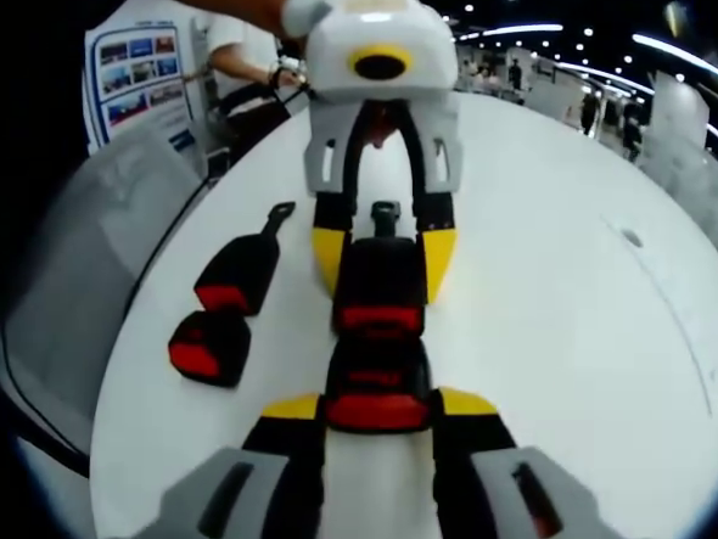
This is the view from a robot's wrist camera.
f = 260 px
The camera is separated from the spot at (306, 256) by 0.217 meters.
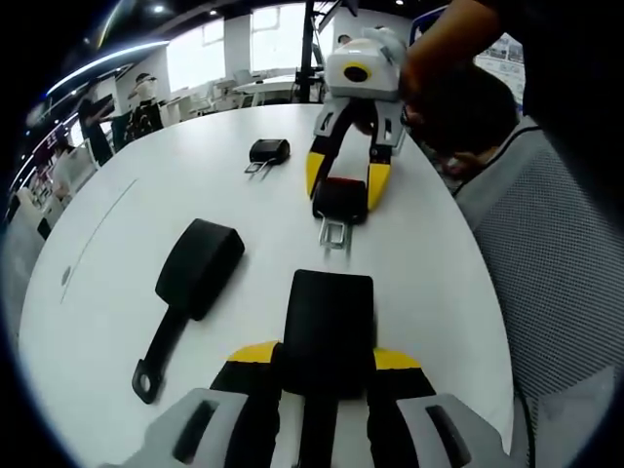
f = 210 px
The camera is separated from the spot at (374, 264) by 0.164 meters.
